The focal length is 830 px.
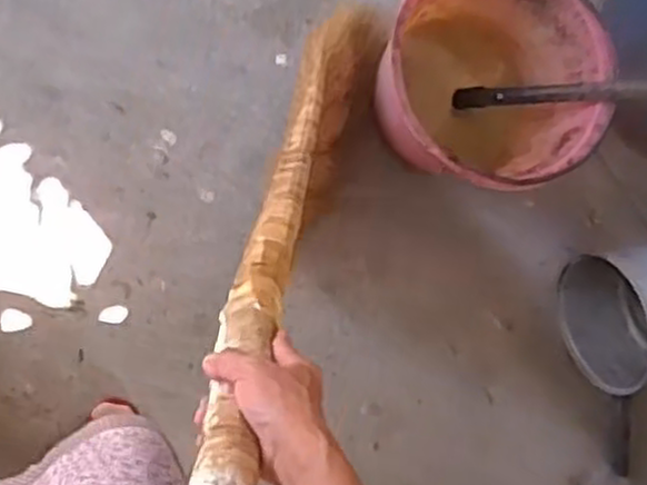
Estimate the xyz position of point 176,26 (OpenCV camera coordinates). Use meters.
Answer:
(-0.203, -0.297, 1.149)

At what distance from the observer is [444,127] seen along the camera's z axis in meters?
1.222

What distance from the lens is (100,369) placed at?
111.4cm

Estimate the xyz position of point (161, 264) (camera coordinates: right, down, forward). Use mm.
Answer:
(-222, 30, 1136)

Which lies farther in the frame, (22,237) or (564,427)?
(564,427)

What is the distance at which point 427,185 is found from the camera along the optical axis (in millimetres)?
1194

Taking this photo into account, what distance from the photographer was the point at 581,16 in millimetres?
1078

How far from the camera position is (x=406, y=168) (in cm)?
118.1

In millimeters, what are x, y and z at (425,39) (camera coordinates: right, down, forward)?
(142, -283, 1178)

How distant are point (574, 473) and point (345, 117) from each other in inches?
24.76

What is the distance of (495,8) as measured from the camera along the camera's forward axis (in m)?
1.167

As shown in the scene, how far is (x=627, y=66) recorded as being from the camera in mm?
1205

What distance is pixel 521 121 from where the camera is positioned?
3.898 feet

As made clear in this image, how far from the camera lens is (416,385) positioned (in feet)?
3.965

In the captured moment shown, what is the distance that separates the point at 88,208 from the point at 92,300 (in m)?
0.125

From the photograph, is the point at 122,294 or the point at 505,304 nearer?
the point at 122,294

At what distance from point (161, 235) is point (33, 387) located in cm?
26.4

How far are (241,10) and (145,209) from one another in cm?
30.7

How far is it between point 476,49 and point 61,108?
0.589 m

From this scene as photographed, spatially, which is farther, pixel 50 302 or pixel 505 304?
pixel 505 304

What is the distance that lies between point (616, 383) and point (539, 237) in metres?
0.231
